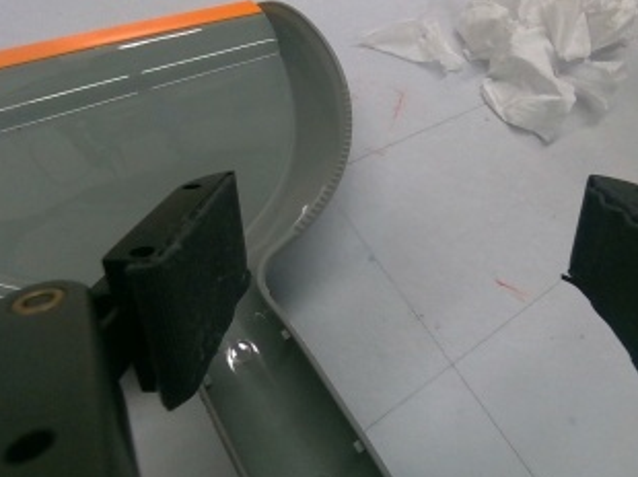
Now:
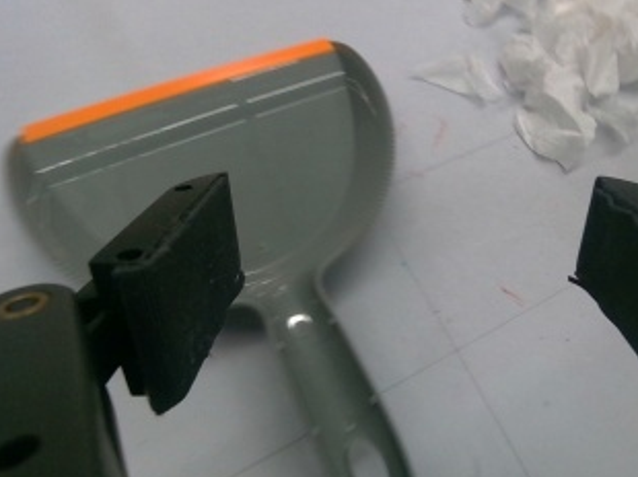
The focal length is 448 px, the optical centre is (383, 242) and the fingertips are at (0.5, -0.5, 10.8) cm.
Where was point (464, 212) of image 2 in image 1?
[438, 193]
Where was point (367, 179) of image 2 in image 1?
[315, 158]
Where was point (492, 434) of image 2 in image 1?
[514, 472]
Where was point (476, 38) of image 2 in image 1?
[426, 5]
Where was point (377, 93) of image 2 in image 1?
[325, 60]
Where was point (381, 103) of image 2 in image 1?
[330, 72]
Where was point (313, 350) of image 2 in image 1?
[260, 380]
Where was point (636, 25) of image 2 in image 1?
out of view
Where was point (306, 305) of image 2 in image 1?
[248, 321]
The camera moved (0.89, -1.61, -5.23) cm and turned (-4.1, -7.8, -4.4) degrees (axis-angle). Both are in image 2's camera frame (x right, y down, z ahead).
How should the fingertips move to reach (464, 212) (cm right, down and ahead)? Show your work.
Match in image 1: (438, 193)
Lens distortion: small
With the camera's turn undone = (438, 193) rotated by (4.1, 7.8, 4.4) degrees = (507, 165)
Shift in y = 165 - 212 = -47 px
Pixels from centre = 165 - 242 = -77 px
Depth = (focal length * move down - pixels from centre * move ahead) / shift = (448 * (-1.61) - (-77) * (-5.23)) / (-47) = (-721.28 - 402.71) / (-47) = -1123.99 / (-47) = 23.9 cm
Right of the camera = (x - centre x) * depth / focal length = (464 - 383) * 23.9 / 448 = 4.3 cm
Down from the camera = (y - centre y) * depth / focal length = (212 - 242) * 23.9 / 448 = -1.6 cm
From the fingertips = (right, down, depth) - fingertips = (4.3, -1.6, 23.9) - (0.5, -0.5, 10.8) = (3.8, -1.1, 13.1) cm
Would closing now pinch that exact spot? no
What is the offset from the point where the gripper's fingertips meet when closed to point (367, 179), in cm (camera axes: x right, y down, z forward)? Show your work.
Match in image 1: (315, 158)
Lens distortion: small
With the camera's turn undone = (315, 158) rotated by (4.1, 7.8, 4.4) degrees = (384, 123)
Shift in y = 123 - 179 = -56 px
Pixels from centre = 123 - 242 = -119 px
Depth = (focal length * move down - pixels from centre * move ahead) / shift = (448 * (-1.61) - (-119) * (-5.23)) / (-56) = (-721.28 - 622.37) / (-56) = -1343.65 / (-56) = 24.0 cm
Right of the camera = (x - centre x) * depth / focal length = (367 - 383) * 24.0 / 448 = -0.9 cm
Down from the camera = (y - centre y) * depth / focal length = (179 - 242) * 24.0 / 448 = -3.4 cm
From the fingertips = (right, down, depth) - fingertips = (-0.9, -3.4, 24.0) - (0.5, -0.5, 10.8) = (-1.4, -2.9, 13.2) cm
Would closing now pinch that exact spot? no
